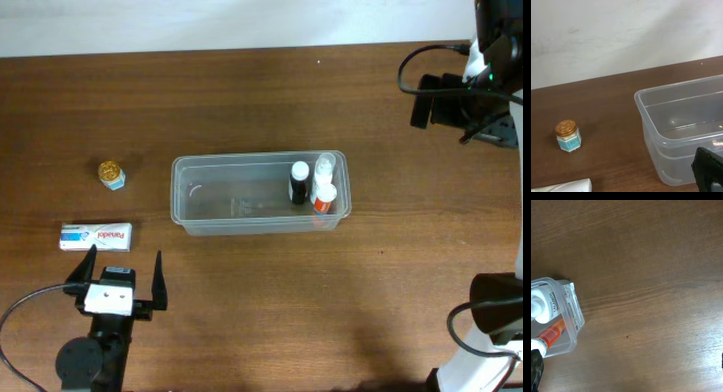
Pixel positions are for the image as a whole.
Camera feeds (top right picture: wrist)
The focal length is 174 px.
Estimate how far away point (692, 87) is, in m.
0.31
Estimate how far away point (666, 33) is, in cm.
57.9
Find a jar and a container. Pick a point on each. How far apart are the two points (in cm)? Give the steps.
Jar: pixel (568, 136), depth ≈ 31.4 cm
Container: pixel (691, 115), depth ≈ 33.7 cm
Offset across the image ≈ 23.7 cm
Depth offset = 33.7 - 31.4 = 2.3 cm
Total distance = √(offset across the image² + depth offset²) = √(23.7² + 2.3²) = 23.8 cm
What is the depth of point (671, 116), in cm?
33.3
